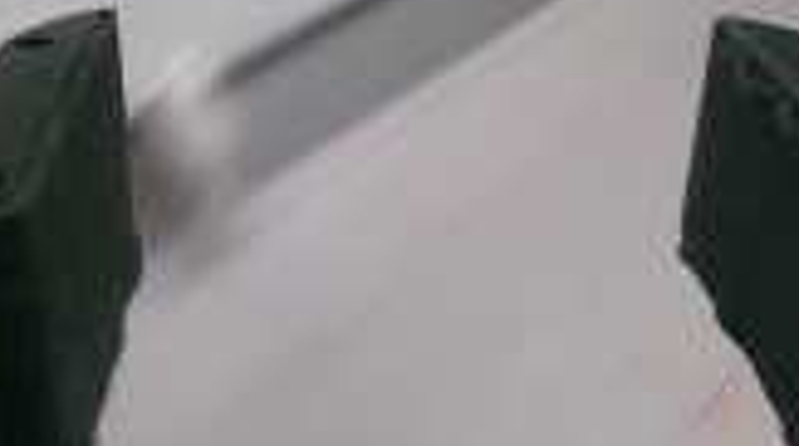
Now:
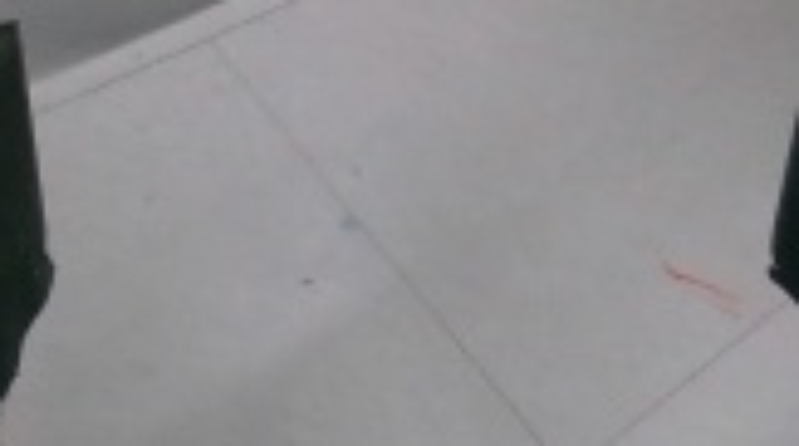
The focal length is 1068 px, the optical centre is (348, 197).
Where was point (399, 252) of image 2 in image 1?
out of view
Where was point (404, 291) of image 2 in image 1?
out of view
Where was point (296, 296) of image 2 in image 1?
out of view
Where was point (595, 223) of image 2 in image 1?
out of view
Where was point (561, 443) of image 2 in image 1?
out of view
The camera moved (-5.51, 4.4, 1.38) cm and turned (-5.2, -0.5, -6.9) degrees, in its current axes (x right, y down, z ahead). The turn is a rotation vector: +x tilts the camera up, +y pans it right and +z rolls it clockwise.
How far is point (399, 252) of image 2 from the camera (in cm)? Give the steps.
In image 1: out of view, so can't triangulate
Depth ≈ 16.6 cm
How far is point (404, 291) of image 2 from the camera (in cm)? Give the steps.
In image 1: out of view, so can't triangulate
Depth ≈ 16.2 cm
